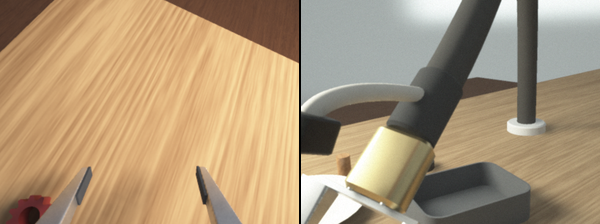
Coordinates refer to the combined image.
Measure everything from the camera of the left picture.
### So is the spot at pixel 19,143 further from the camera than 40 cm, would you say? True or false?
False.

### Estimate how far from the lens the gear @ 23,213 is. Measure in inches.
5.5 in.

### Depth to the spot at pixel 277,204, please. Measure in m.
0.182 m.

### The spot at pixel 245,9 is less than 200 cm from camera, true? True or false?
True.

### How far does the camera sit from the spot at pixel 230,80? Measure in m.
0.228 m.

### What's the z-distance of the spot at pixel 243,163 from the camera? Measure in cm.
19.2 cm.

